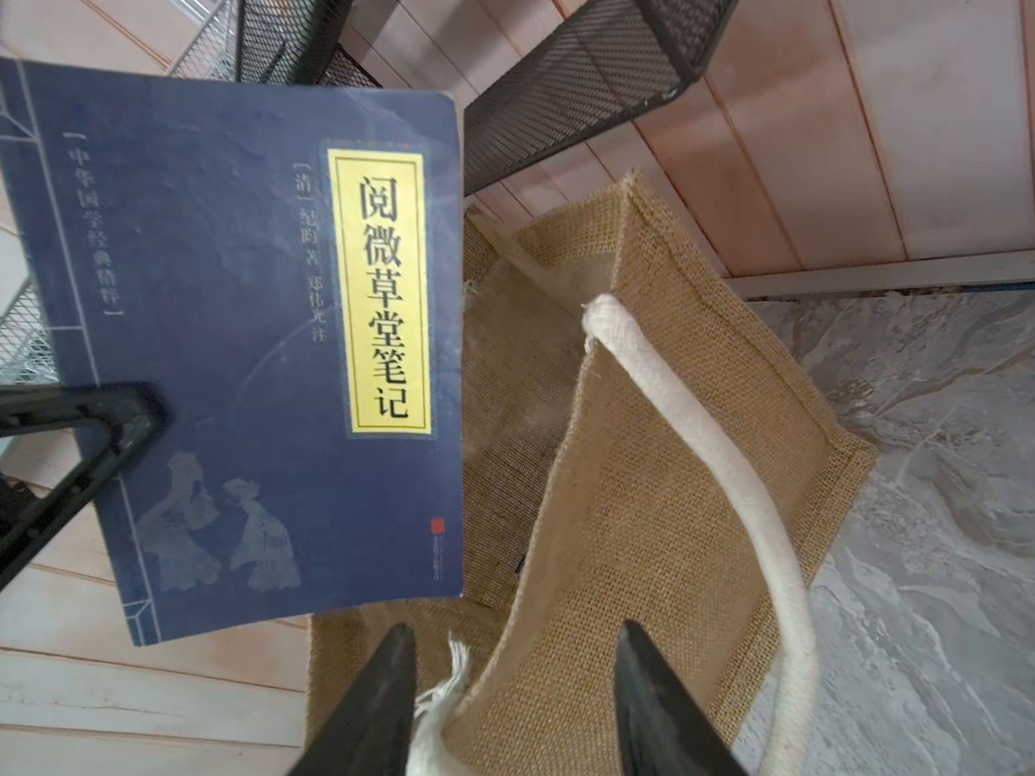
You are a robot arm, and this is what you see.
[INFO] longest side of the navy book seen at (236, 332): 16.6 cm
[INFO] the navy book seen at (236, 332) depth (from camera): 13.8 cm
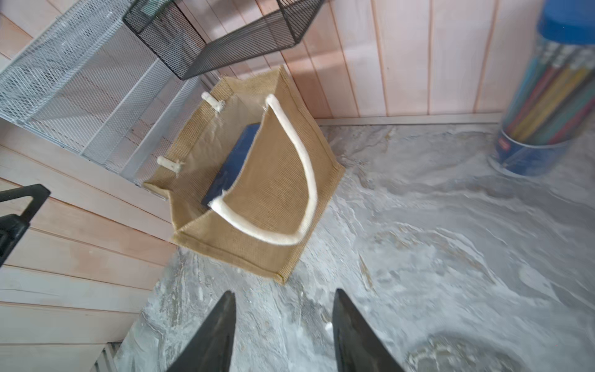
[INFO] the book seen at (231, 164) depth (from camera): 41.5 cm
